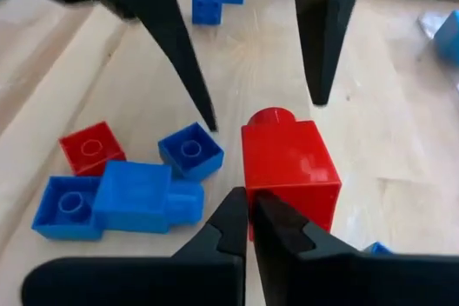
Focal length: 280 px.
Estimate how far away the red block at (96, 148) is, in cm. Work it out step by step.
True span ≈ 3.1 cm
Opposite edges: (68, 162), (115, 140)
Apparent span = sqrt((115 - 68)^2 + (162 - 140)^2) = 52 px
Distance from the camera = focal length * true span / apparent span = 280 * 3.1 / 52 = 16.7 cm
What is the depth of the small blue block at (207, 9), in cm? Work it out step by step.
True span ≈ 3.0 cm
Opposite edges: (192, 9), (221, 9)
Apparent span = 221 - 192 = 29 px
Distance from the camera = focal length * true span / apparent span = 280 * 3.0 / 29 = 29.0 cm
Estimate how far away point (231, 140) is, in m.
0.219
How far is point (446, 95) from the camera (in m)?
0.270
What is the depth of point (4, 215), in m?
0.172
